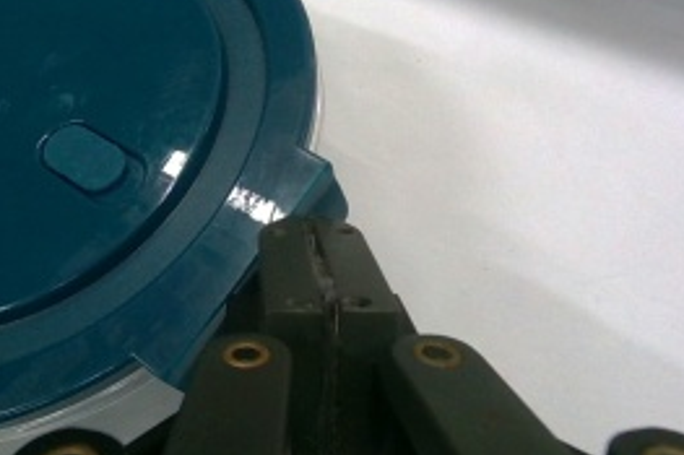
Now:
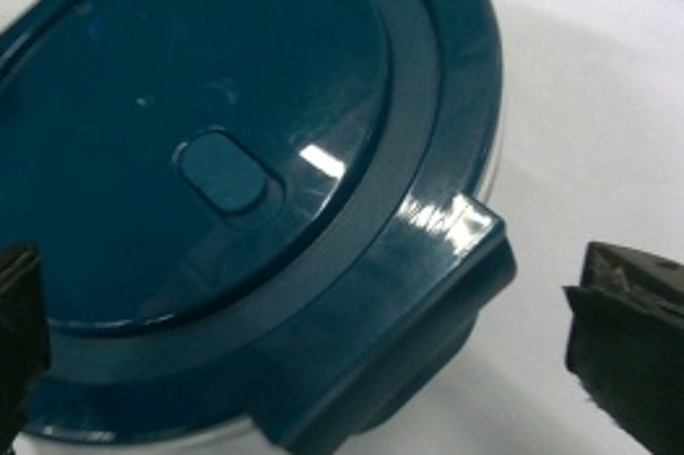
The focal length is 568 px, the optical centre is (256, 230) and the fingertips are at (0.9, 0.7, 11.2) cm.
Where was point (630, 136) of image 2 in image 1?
[427, 123]
